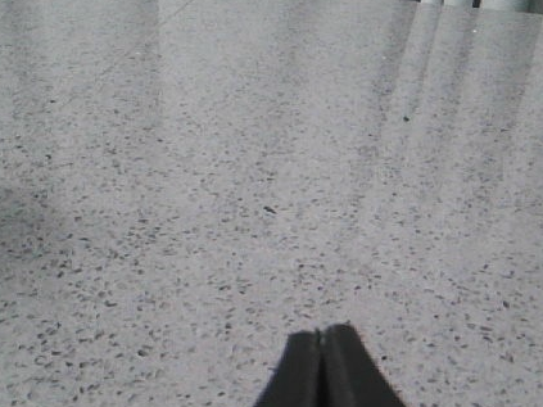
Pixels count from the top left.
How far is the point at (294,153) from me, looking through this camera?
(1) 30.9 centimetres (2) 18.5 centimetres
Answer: 1
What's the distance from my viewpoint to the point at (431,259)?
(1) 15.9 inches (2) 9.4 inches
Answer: 2
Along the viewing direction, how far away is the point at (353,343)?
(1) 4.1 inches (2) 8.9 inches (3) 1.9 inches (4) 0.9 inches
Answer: 1
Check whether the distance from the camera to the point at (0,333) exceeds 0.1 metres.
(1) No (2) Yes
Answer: 2
